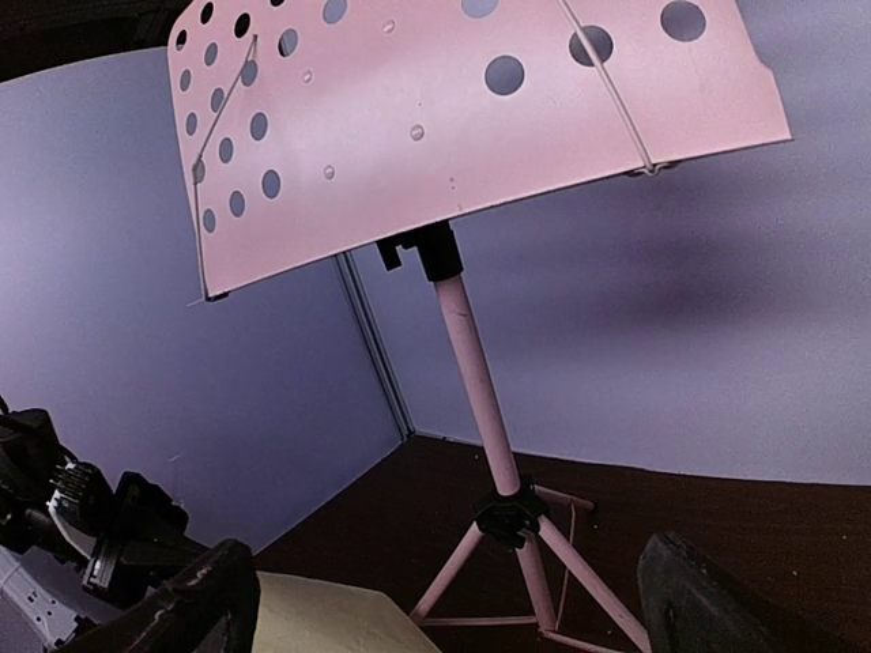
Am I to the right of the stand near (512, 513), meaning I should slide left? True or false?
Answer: False
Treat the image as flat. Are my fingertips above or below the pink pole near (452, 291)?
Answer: Below
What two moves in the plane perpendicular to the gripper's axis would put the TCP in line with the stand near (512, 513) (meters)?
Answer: 0.051 meters to the right; 0.171 meters down
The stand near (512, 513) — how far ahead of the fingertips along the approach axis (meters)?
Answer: 0.178 meters
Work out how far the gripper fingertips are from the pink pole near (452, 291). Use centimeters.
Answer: 21.2 centimeters
